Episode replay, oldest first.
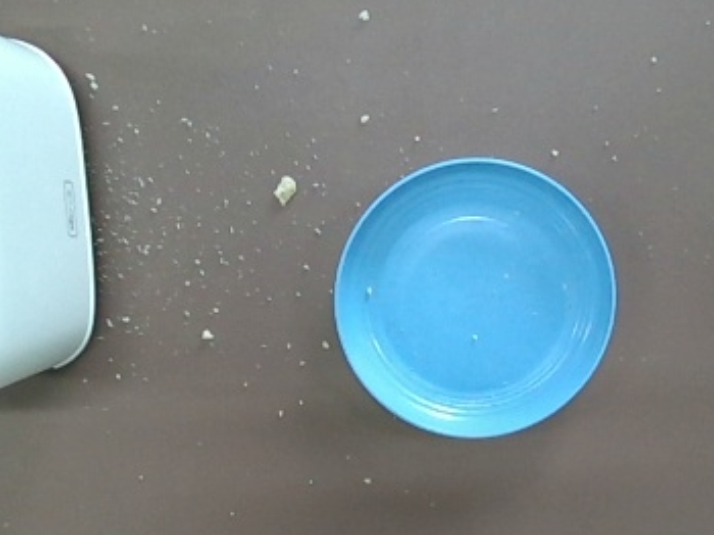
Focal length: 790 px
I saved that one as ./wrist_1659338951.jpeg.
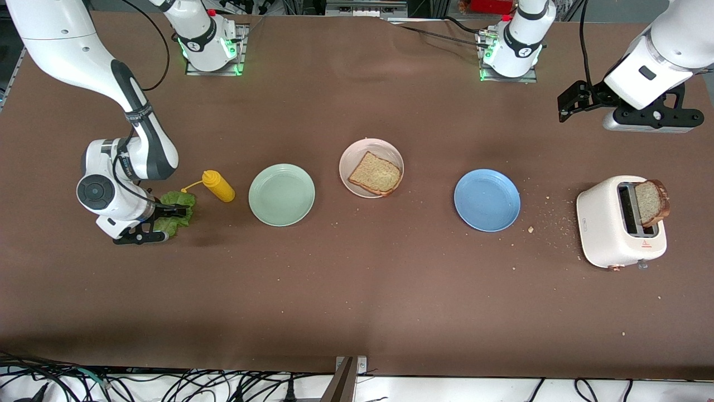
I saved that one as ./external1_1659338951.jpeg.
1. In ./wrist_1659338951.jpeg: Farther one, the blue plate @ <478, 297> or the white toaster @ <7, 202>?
the blue plate
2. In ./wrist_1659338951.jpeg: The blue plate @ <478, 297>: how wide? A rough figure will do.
8 in
